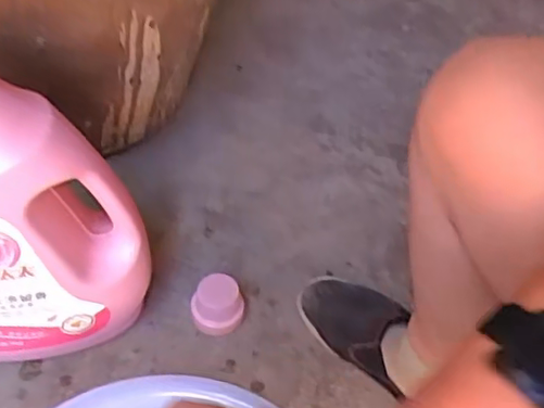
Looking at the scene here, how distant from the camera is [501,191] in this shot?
36.9cm

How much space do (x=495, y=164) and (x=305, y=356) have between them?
445 mm

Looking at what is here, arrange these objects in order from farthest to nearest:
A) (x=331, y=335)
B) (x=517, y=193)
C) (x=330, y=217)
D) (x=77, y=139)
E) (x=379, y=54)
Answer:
(x=379, y=54) → (x=330, y=217) → (x=331, y=335) → (x=77, y=139) → (x=517, y=193)

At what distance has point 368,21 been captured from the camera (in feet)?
3.980

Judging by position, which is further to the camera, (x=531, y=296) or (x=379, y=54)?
(x=379, y=54)

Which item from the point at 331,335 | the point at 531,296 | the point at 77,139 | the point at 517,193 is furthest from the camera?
the point at 331,335

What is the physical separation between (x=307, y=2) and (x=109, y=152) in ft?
1.735

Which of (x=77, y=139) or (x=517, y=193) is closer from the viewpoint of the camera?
(x=517, y=193)

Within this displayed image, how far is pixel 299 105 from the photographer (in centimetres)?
106.5

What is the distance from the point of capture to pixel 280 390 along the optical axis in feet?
2.379

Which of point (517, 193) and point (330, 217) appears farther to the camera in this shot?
point (330, 217)

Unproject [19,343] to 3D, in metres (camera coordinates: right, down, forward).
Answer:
(-0.260, 0.144, 0.685)

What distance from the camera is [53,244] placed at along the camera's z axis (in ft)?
2.022

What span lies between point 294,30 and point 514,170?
0.879m

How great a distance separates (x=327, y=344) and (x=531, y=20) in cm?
86.1

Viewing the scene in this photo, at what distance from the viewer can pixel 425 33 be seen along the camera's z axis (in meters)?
1.208

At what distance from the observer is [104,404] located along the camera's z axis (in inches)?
23.92

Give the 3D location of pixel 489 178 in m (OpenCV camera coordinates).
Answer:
(0.123, -0.014, 0.371)

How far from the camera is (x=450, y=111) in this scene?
39.9 cm

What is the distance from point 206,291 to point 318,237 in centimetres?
19.4

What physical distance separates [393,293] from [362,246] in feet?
0.257

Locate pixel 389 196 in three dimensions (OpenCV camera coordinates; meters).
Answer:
(0.164, -0.010, 0.920)

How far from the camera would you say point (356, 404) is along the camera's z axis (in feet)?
2.338
